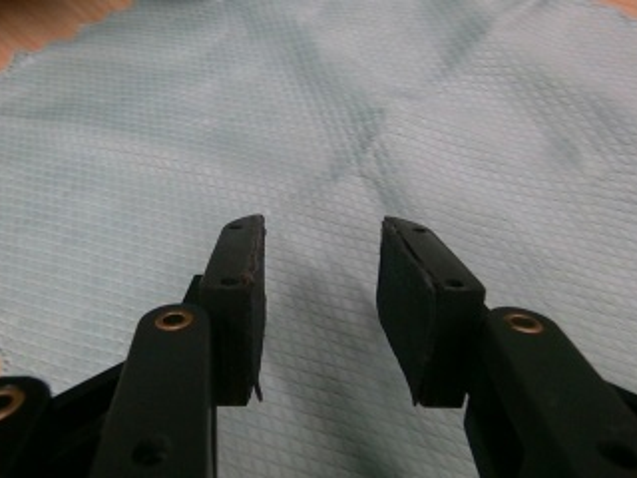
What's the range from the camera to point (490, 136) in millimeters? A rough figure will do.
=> Approx. 146 mm
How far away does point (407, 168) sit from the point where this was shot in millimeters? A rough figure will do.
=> Approx. 139 mm
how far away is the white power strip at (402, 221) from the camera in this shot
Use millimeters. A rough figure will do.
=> I'd need a view that shows the white power strip, and this one doesn't.
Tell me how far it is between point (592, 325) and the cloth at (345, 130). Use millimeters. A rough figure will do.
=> Approx. 91 mm
